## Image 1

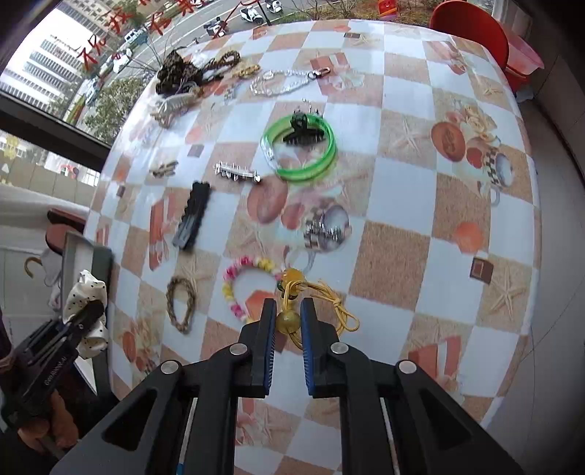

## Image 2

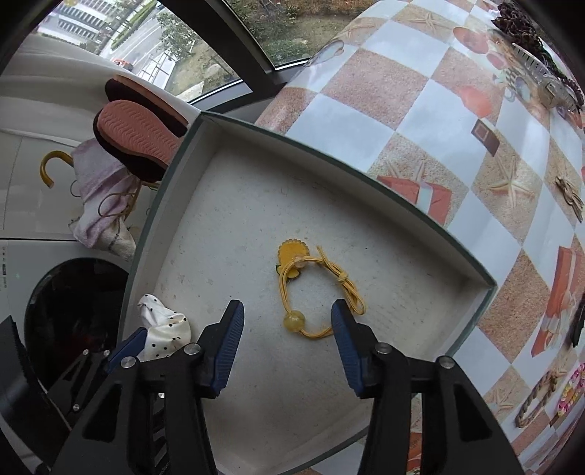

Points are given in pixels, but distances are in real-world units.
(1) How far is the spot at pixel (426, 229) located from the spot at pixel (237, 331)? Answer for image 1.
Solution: About 20.1 centimetres.
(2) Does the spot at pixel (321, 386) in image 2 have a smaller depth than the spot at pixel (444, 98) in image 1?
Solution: Yep.
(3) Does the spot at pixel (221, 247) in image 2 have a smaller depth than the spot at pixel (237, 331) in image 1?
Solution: Yep.
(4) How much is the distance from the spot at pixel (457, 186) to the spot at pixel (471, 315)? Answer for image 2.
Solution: About 8.1 centimetres.
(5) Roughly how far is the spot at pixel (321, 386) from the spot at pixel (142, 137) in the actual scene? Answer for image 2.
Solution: About 41.9 centimetres.
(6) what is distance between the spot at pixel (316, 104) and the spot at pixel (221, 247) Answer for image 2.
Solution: About 12.8 centimetres.
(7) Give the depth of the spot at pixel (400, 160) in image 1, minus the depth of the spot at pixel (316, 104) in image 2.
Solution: 4.4 centimetres.
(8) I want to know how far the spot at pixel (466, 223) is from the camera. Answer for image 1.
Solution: About 15.6 centimetres.
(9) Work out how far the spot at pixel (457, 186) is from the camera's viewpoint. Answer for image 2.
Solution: About 11.0 centimetres.
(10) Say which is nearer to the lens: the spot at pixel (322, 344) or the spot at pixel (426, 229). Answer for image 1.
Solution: The spot at pixel (322, 344).
